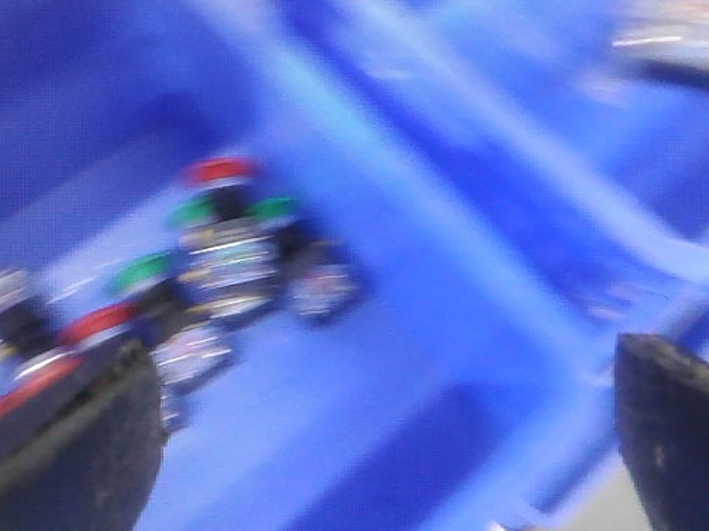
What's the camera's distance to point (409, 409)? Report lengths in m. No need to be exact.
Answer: about 0.40 meters
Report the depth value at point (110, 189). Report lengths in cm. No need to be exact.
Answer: about 46 centimeters
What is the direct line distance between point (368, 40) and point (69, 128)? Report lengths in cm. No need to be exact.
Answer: about 21 centimeters
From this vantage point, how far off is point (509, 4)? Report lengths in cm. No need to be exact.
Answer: about 51 centimeters
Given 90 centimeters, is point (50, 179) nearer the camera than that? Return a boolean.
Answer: true
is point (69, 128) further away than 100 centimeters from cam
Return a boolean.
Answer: false
